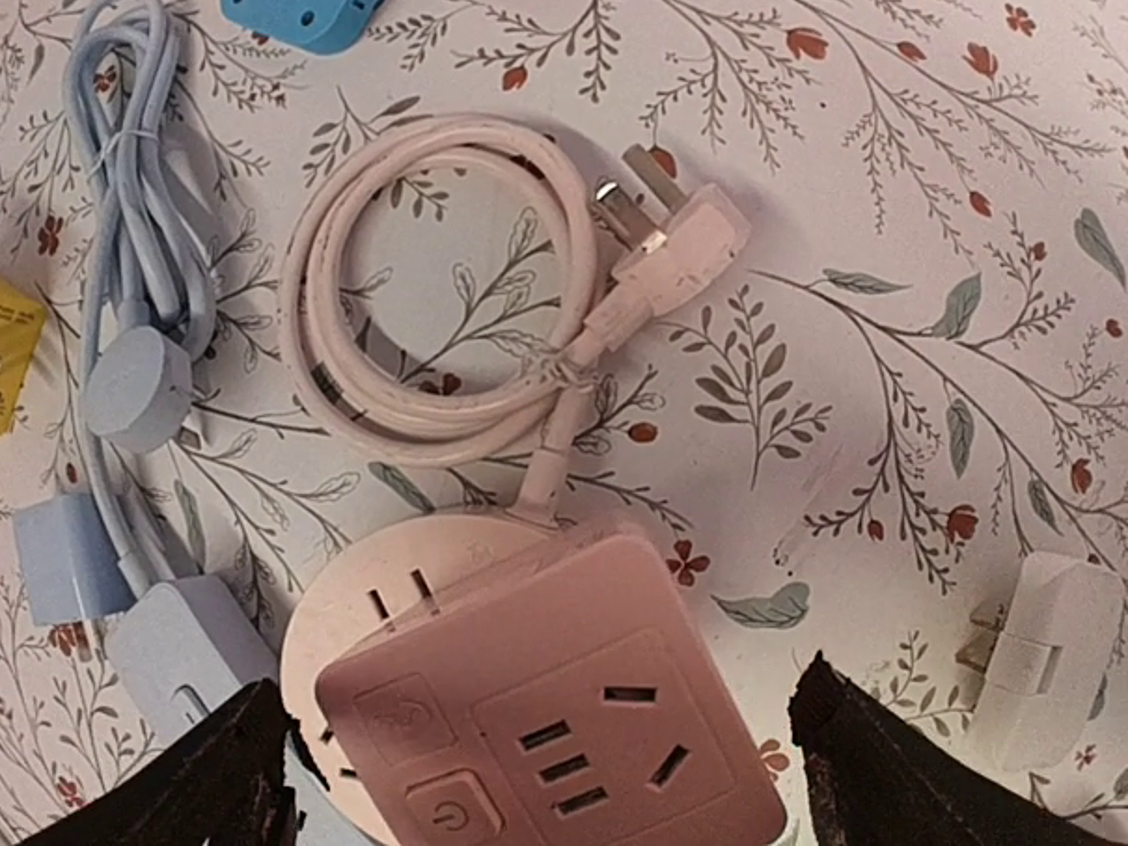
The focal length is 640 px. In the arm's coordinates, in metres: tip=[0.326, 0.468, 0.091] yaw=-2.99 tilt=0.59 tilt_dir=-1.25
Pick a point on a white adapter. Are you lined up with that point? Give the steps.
White adapter: pixel (541, 705)
Spot straight below the gripper: (542, 720)
Error right in the image ~ 0.001 m
Error up in the image ~ 0.006 m
Image right, in the arm's axes = (cos(yaw), sin(yaw)) = (cos(-2.99), sin(-2.99)) = (-0.989, -0.151)
Image up, in the arm's axes = (-sin(yaw), cos(yaw)) = (0.151, -0.989)
Move = error right * image right + error up * image up = 0.001 * (-0.989, -0.151) + 0.006 * (0.151, -0.989) = (0.000, -0.006) m
New position = tip + move = (0.326, 0.468) + (0.000, -0.006) = (0.326, 0.462) m
Distance to move = sqrt(0.000**2 + (-0.006)**2) = 0.006 m
Lined up (within 0.02 m)? 0.006 < 0.02, so yes
